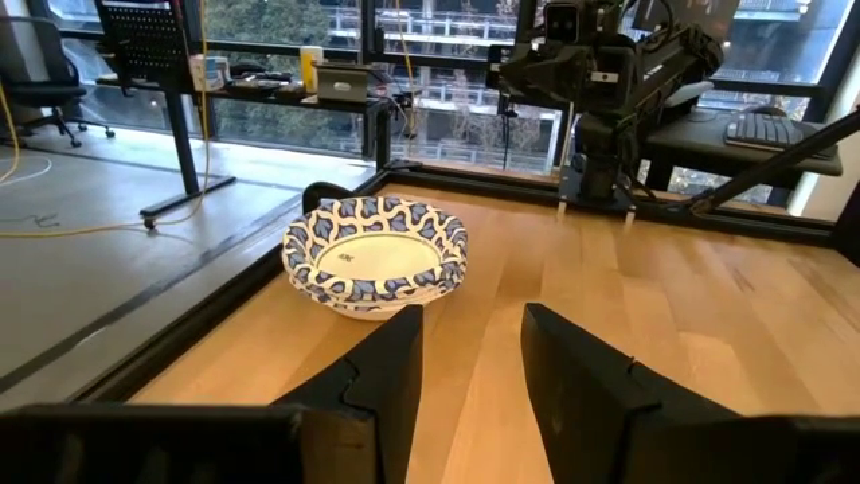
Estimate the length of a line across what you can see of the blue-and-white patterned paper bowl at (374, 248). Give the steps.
True size ≈ 18.2 cm
Edge pixels: (282, 250), (465, 250)
Apparent size = 465 − 282 = 183 px
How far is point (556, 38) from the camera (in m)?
0.54
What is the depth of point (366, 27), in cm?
308.5
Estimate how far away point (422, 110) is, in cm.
330.9
